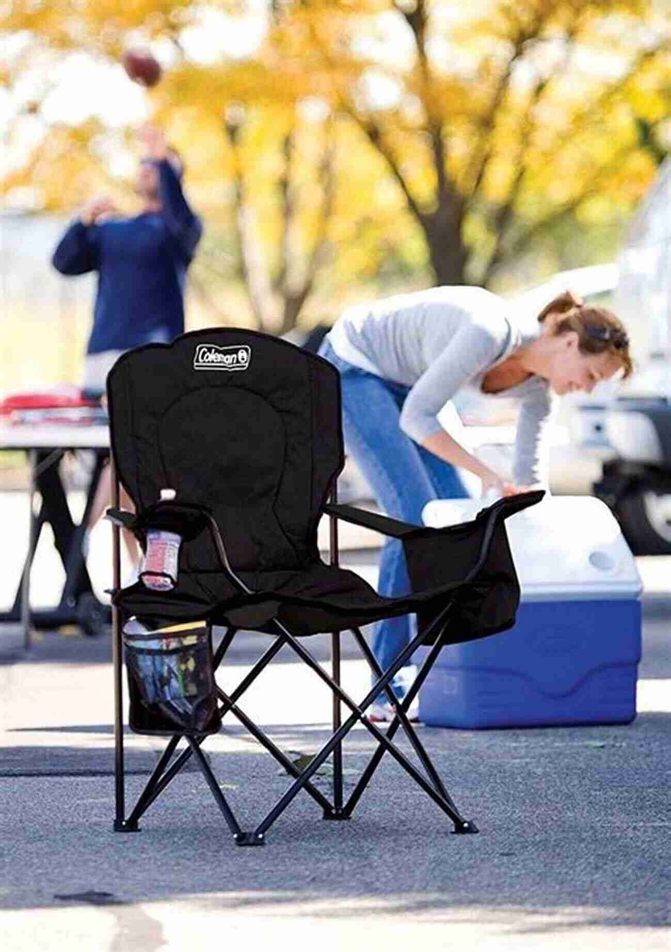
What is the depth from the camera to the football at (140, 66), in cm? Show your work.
Edge pixels: (124, 68), (162, 68)
True size parallel to the image plane ~ 17.1 cm
Size in the image = 162 - 124 = 38 px
Focal length ~ 3540 px
Distance = focal length * true size / size in the image = 3540 * 17.1 / 38 = 1593.0 cm
